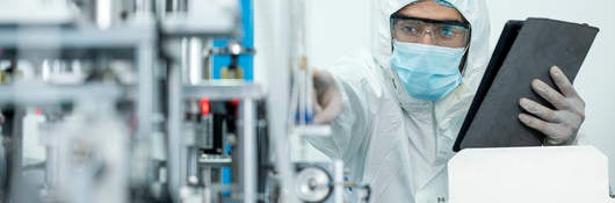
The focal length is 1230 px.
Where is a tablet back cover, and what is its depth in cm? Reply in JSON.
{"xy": [518, 81], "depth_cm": 203.2}
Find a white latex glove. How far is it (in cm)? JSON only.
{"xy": [557, 117], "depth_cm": 210.4}
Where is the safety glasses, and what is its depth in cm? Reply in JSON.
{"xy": [432, 28], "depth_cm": 217.8}
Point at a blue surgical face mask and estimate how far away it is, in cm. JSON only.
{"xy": [427, 69], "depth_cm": 217.0}
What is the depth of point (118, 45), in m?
1.470
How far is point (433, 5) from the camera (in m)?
2.189
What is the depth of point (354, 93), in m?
2.180
